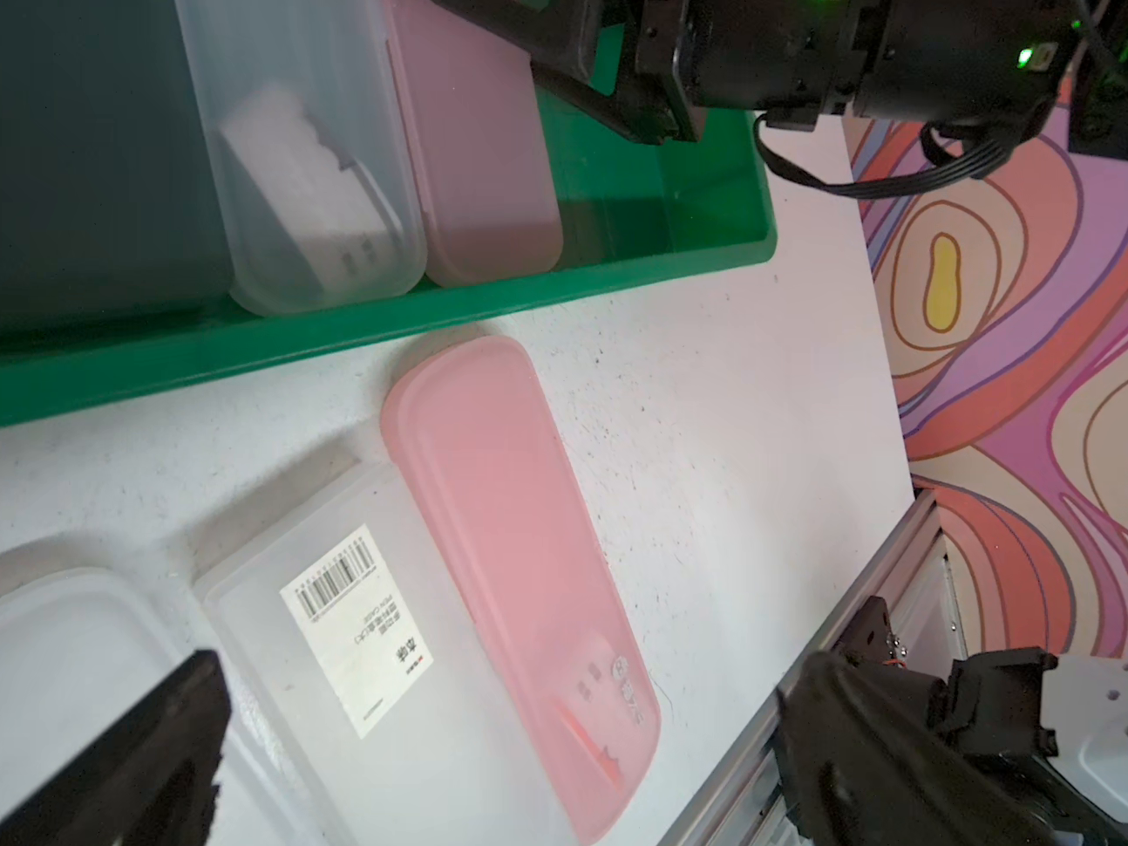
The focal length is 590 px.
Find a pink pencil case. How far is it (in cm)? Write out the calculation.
Location: (472, 437)
Opposite edges: (439, 355), (621, 811)
Span in pixels = sqrt((621 - 439)^2 + (811 - 355)^2) = 491 px
Physical span: about 21.4 cm
Distance from the camera = focal length * physical span / span in pixels = 590 * 21.4 / 491 = 25.7 cm
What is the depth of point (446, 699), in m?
0.211
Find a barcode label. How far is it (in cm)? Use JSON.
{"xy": [343, 571], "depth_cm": 19.1}
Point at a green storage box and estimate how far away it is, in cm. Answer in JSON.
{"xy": [663, 212], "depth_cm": 36.7}
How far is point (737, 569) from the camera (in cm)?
38.2
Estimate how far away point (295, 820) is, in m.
0.184
